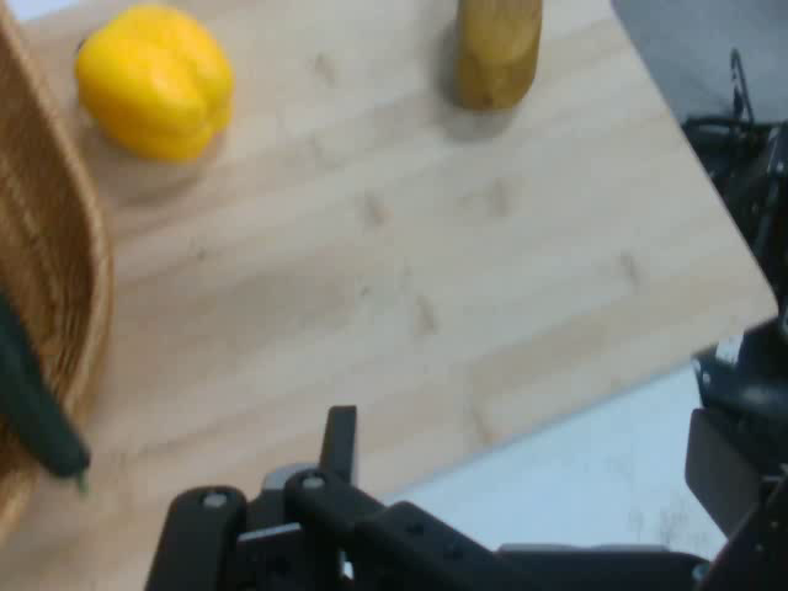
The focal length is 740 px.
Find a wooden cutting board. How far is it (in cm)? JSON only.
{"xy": [466, 276], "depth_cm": 43.8}
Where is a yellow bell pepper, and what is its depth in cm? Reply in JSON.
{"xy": [154, 74], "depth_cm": 38.4}
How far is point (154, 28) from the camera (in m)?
0.392
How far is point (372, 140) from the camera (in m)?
0.457
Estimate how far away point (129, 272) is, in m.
0.433
